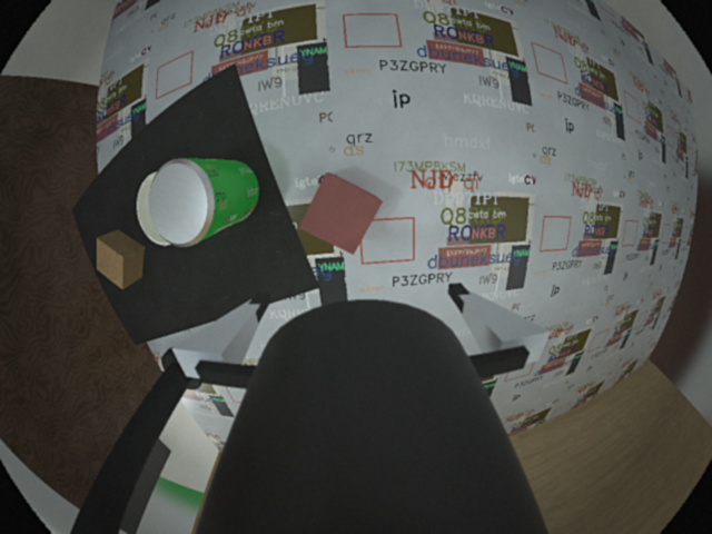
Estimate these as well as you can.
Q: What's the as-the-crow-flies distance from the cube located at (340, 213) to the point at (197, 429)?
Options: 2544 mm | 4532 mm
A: 2544 mm
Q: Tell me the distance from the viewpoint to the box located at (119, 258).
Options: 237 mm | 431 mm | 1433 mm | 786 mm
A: 237 mm
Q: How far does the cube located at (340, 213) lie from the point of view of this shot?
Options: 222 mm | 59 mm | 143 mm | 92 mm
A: 222 mm
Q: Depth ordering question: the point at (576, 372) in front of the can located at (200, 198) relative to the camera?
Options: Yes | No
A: No
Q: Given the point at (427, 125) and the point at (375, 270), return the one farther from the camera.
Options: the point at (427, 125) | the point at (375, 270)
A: the point at (375, 270)
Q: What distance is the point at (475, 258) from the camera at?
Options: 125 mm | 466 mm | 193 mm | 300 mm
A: 300 mm
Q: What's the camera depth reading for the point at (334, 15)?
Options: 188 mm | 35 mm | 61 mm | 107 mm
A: 188 mm
